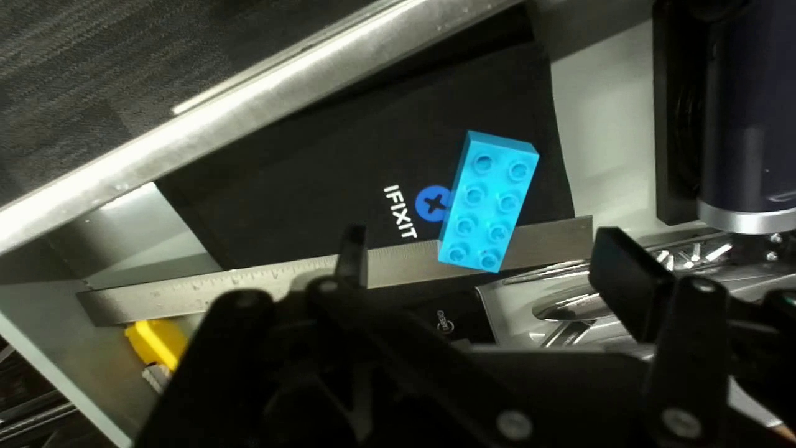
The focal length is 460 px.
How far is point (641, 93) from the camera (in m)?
0.249
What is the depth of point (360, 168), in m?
0.229
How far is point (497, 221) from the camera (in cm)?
23.0
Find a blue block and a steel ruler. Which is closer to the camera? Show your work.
Blue block: pixel (499, 160), depth ~ 21.9 cm
Steel ruler: pixel (554, 241), depth ~ 24.1 cm
Compare the depths: 21.9 < 24.1
Closer: blue block
